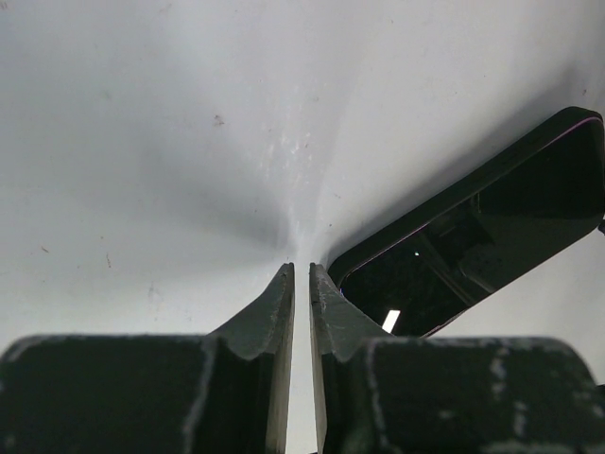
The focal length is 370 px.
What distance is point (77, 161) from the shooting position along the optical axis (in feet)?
0.371

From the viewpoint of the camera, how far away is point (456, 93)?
151 mm

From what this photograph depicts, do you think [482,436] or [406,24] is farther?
[406,24]

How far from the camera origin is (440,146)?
6.27 inches

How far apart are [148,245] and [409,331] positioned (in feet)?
0.424

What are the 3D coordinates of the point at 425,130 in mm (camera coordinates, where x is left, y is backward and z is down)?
(-52, -153, -40)

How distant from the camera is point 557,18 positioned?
0.154 m

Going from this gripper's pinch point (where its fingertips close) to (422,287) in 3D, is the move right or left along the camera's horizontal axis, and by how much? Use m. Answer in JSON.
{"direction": "right", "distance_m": 0.059}

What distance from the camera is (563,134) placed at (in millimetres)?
164

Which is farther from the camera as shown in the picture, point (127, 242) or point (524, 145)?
point (524, 145)

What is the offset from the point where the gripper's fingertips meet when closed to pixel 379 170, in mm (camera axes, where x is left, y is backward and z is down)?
(-34, -4, -40)

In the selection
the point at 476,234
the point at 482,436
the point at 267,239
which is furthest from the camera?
the point at 476,234

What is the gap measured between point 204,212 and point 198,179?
1.3cm

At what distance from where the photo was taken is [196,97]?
0.387ft

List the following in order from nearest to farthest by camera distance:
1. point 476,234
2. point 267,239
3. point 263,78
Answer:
point 263,78 → point 267,239 → point 476,234

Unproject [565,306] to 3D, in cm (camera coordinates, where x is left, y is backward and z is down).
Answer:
(-18.9, -25.6, 5.9)

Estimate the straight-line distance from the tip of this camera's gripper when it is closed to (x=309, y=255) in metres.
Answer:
0.011

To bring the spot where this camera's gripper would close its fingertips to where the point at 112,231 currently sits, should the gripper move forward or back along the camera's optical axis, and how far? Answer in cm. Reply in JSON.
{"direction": "back", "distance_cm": 2.4}

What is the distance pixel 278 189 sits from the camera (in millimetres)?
141

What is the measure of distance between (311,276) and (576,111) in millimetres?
147

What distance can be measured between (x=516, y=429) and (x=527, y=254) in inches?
7.50

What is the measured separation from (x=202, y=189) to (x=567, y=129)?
0.534 feet

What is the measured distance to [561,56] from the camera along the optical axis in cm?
16.2

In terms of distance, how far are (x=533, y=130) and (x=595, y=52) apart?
46mm

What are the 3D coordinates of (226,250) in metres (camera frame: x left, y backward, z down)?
(0.030, -0.143, 0.010)

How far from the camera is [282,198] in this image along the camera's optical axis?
0.469 ft

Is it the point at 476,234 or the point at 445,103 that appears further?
the point at 476,234
